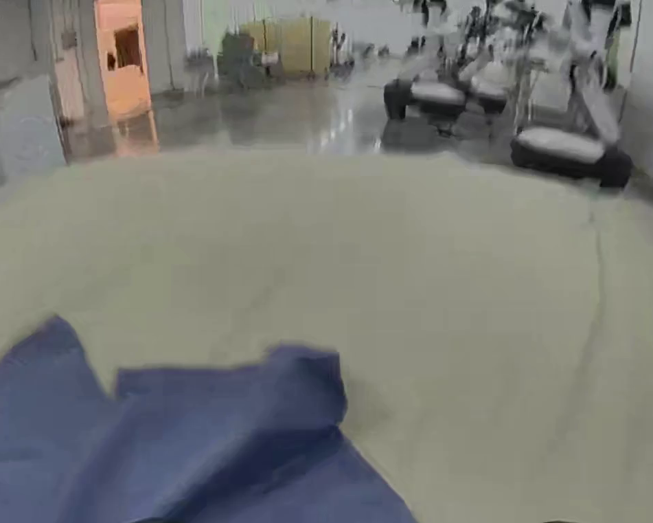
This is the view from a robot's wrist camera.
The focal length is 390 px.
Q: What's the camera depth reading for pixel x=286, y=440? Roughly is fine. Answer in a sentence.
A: Pixel x=286, y=440 is at a depth of 0.2 metres.
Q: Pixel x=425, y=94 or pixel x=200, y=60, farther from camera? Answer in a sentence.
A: Between pixel x=425, y=94 and pixel x=200, y=60, the greater distance from the camera belongs to pixel x=200, y=60.
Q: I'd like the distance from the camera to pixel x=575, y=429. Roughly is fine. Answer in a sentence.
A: The range from the camera to pixel x=575, y=429 is 0.2 metres.
